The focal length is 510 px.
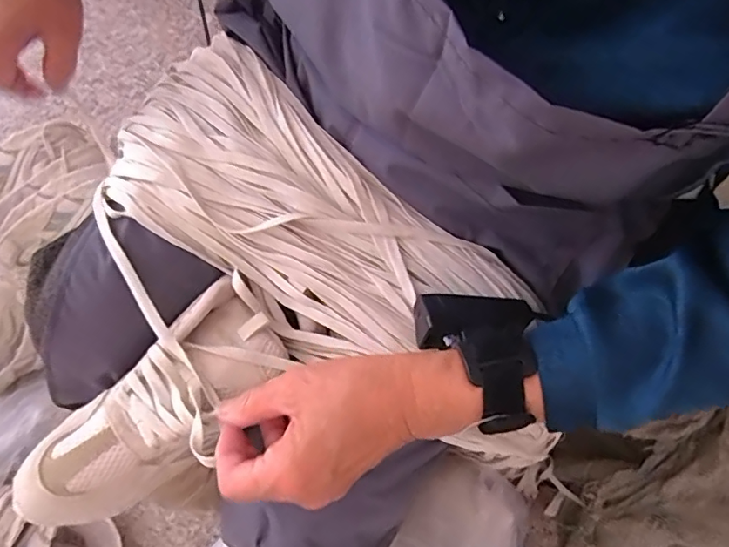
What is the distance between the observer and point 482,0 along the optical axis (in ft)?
0.80

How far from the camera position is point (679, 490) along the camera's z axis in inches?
21.70

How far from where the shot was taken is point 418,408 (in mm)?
276

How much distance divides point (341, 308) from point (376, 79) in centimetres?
15.7

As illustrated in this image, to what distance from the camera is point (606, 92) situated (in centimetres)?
21.7

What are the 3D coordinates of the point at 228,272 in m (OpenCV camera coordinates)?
(-0.105, -0.001, 0.396)

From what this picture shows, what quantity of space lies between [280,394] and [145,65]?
0.84 m

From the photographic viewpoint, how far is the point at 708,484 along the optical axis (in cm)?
52.8

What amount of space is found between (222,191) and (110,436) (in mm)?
180

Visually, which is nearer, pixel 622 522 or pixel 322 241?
pixel 322 241

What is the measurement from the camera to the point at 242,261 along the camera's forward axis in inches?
14.99

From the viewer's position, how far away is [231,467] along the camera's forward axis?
0.956 ft

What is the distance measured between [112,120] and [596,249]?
32.38 inches

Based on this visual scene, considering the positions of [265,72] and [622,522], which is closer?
[265,72]

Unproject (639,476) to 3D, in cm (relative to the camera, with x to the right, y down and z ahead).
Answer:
(31.7, 23.4, 59.5)

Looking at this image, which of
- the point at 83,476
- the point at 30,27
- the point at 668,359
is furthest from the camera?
the point at 30,27

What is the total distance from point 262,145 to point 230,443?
0.20 meters

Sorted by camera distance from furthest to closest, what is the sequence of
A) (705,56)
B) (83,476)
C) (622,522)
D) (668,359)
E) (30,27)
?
(622,522)
(30,27)
(83,476)
(668,359)
(705,56)

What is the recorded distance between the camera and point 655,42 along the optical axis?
7.93 inches

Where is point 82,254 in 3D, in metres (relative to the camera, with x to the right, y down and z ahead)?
(-0.200, -0.013, 0.363)

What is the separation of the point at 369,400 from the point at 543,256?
18.3 cm

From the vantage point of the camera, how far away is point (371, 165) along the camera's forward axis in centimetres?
36.6

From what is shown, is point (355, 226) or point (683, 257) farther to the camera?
point (355, 226)
